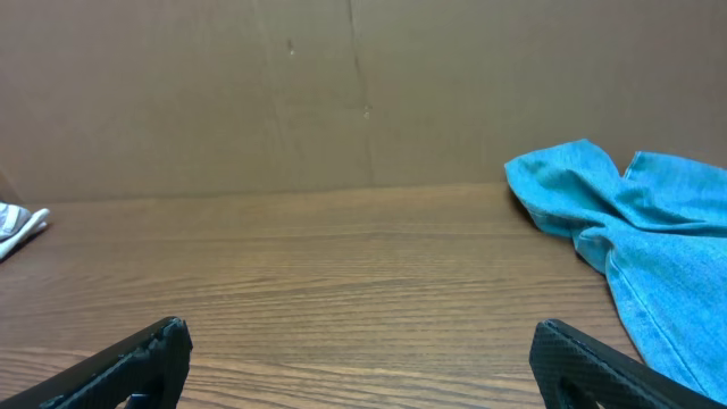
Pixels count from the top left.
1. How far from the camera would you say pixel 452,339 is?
12.7 in
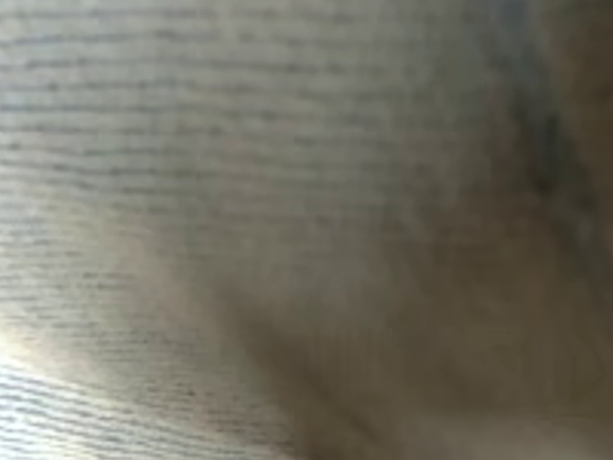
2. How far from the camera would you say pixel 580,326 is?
2.5 in
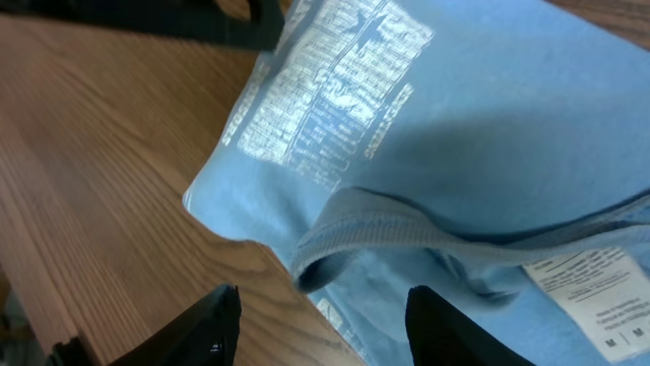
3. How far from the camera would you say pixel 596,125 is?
4.6 in
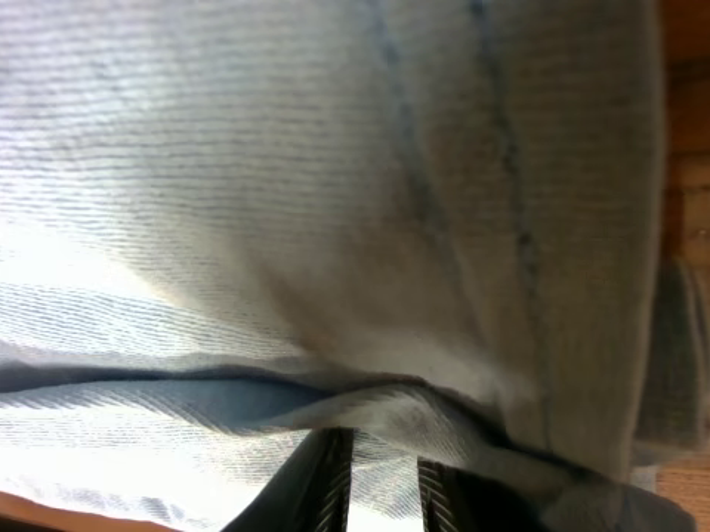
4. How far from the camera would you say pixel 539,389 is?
2.8 in
